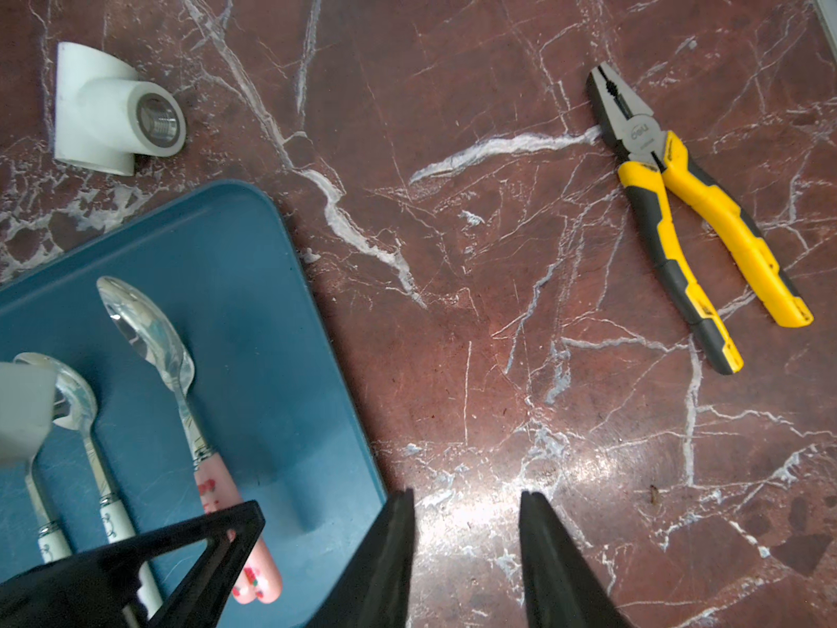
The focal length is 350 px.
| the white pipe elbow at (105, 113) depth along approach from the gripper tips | 6.2 in |
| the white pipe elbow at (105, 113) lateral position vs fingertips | left: 8.0 in |
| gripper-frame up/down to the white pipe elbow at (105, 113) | up: 3.6 in |
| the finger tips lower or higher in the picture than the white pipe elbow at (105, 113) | lower |
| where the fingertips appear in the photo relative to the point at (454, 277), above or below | below |
